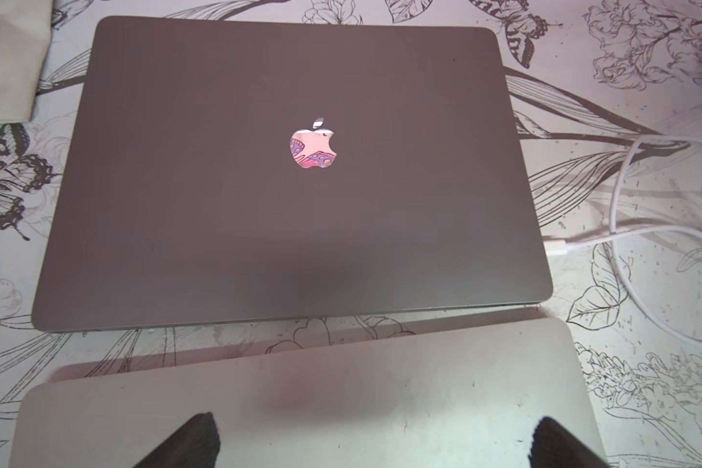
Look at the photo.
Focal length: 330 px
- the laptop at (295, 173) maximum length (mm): 302
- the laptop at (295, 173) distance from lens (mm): 216
